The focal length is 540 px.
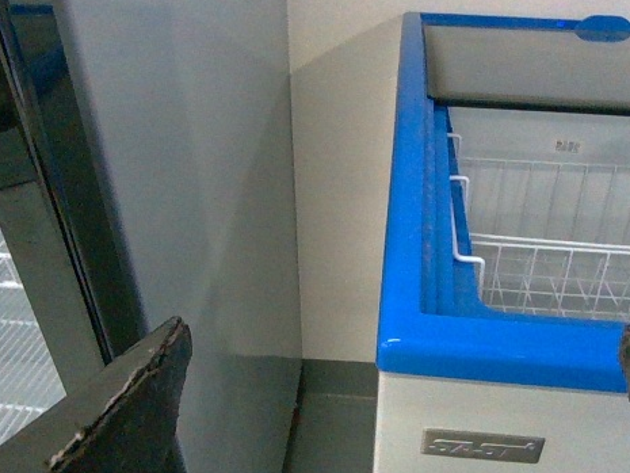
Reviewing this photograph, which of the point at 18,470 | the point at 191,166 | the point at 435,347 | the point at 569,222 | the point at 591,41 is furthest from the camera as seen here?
the point at 569,222

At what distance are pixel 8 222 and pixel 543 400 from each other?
11.40 inches

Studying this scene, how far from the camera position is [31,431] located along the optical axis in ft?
0.235

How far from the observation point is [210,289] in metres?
0.500

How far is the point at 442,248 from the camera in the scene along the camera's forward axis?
36.5 cm

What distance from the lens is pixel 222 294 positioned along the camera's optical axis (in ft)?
1.779

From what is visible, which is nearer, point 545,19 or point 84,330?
point 84,330

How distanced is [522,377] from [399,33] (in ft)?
1.910

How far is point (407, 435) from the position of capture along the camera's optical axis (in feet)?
1.043

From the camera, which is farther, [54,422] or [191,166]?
[191,166]

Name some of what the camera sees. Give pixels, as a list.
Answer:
- tall grey glass-door cabinet (155,166)

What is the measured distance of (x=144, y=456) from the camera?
86mm

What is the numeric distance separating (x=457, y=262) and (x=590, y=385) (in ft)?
0.437

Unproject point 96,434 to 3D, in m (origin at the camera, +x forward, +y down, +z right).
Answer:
(0.072, 0.026, -0.028)

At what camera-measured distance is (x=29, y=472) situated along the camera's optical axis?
65 mm

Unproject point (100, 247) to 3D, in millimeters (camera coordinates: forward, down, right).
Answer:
(301, 6, -115)

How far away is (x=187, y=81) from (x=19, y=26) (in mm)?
184

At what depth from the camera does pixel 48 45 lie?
0.241 m
